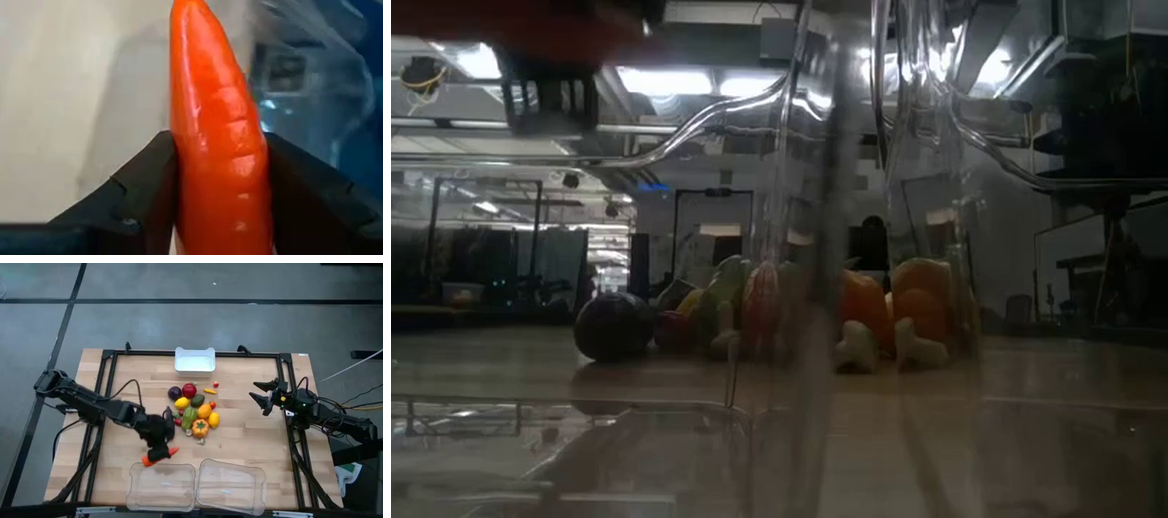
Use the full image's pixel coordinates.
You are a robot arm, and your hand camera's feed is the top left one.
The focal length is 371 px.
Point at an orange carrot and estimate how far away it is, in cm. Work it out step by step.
Pixel: (220, 146)
Edges: (175, 140), (263, 135)
Size in the image = sqrt((263 - 175)^2 + (140 - 135)^2) = 88 px
Real size: about 2.1 cm
Depth = focal length * real size / size in the image = 371 * 2.1 / 88 = 8.9 cm
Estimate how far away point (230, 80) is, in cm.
9.1
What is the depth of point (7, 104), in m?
0.216
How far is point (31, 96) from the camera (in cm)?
22.6
